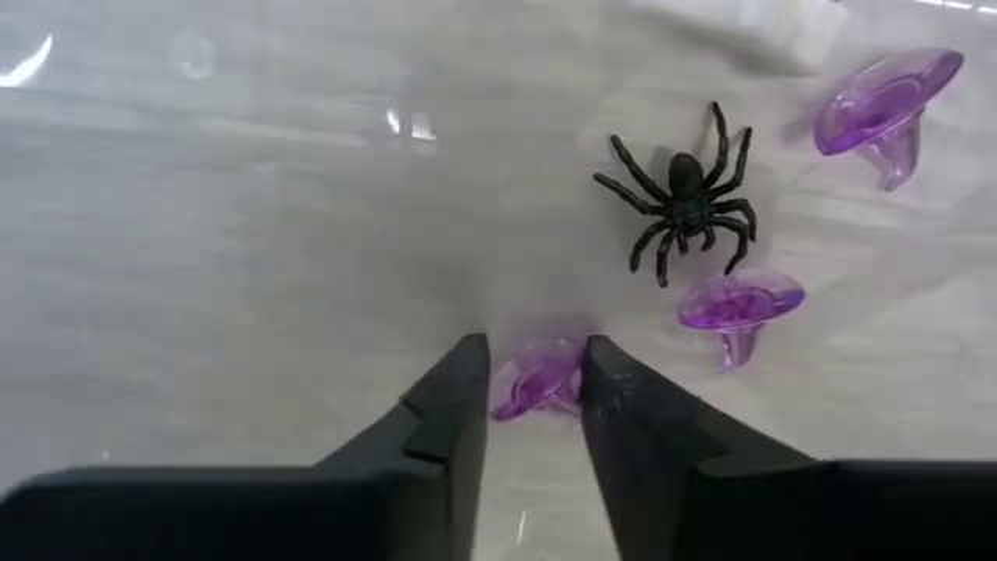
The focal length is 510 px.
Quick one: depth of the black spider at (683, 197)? Close to 9.4 cm.
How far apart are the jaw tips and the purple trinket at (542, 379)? Roughly 0.4 cm.
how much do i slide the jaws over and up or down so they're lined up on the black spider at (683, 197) Go 2.4 cm to the right and 3.7 cm up.
